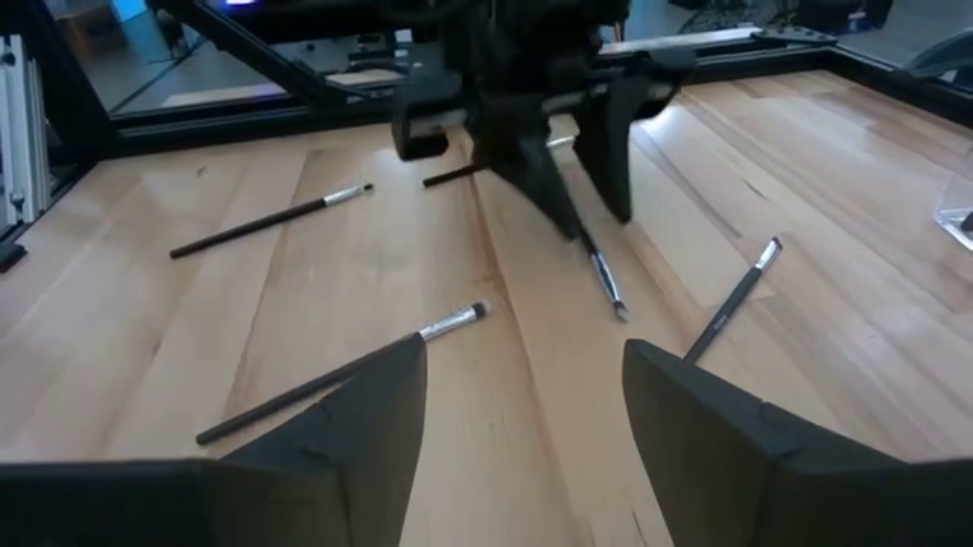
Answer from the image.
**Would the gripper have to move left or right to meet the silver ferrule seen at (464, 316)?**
Left

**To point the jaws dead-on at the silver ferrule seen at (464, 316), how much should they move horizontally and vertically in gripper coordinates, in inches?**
Left by 0.8 inches; down by 2.1 inches

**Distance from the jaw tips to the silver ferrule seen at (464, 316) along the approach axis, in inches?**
5.2 inches

